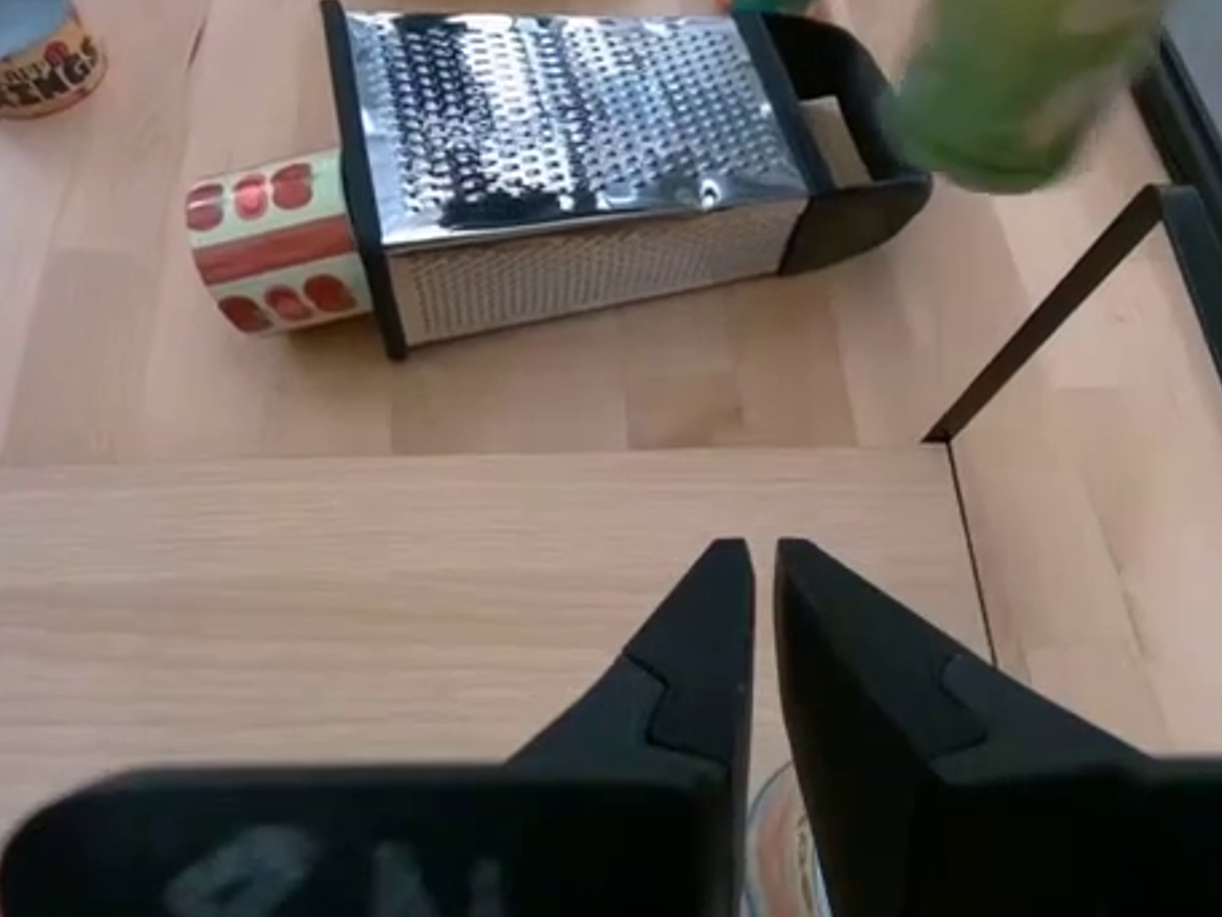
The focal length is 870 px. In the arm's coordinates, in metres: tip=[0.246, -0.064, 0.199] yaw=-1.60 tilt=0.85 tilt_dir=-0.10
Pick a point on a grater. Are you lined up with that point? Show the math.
Grater: pixel (577, 170)
Going straight down, the gripper lands at: (662, 781)
Offset right in the image ≈ -0.041 m
Offset up in the image ≈ 0.205 m
Image right, in the arm's axes = (cos(yaw), sin(yaw)) = (cos(-1.60), sin(-1.60)) = (-0.029, -1.000)
Image up, in the arm's axes = (-sin(yaw), cos(yaw)) = (1.000, -0.029)
Move = offset right * image right + offset up * image up = -0.041 * (-0.029, -1.000) + 0.205 * (1.000, -0.029) = (0.206, 0.035) m
Target = tip + move = (0.246, -0.064) + (0.206, 0.035) = (0.452, -0.029) m
Distance to move = sqrt(0.206^2 + 0.035^2) = 0.209 m
Lined up (within 0.02 m)? 0.209 >= 0.02, so no
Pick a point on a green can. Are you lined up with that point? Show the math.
Green can: pixel (1043, 22)
Going straight down, the gripper lands at: (662, 781)
Offset right in the image ≈ 0.087 m
Offset up in the image ≈ 0.171 m
Image right, in the arm's axes = (cos(yaw), sin(yaw)) = (cos(-1.60), sin(-1.60)) = (-0.029, -1.000)
Image up, in the arm's axes = (-sin(yaw), cos(yaw)) = (1.000, -0.029)
Move = offset right * image right + offset up * image up = 0.087 * (-0.029, -1.000) + 0.171 * (1.000, -0.029) = (0.168, -0.092) m
Target = tip + move = (0.246, -0.064) + (0.168, -0.092) = (0.414, -0.156) m
Distance to move = sqrt(0.168^2 + (-0.092)^2) = 0.192 m
Lined up (within 0.02 m)? 0.192 >= 0.02, so no
